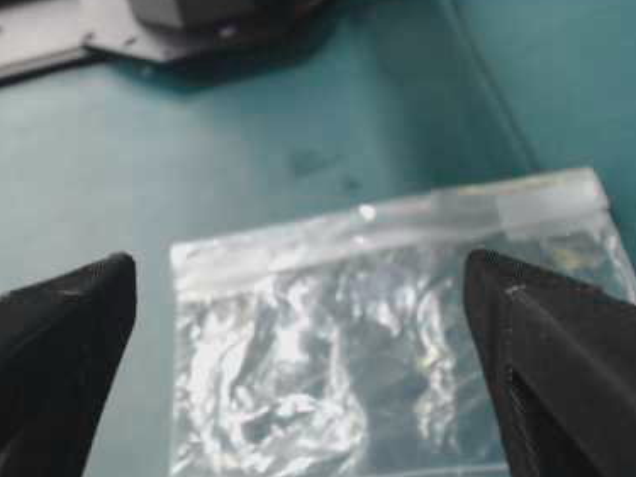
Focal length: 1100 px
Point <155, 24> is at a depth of 0.772 meters.
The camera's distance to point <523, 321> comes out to 0.126 meters.
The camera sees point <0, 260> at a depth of 0.631 meters.
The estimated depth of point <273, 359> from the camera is 0.525 meters.
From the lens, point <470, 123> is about 0.650 meters away.
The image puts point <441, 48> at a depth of 0.720 meters.
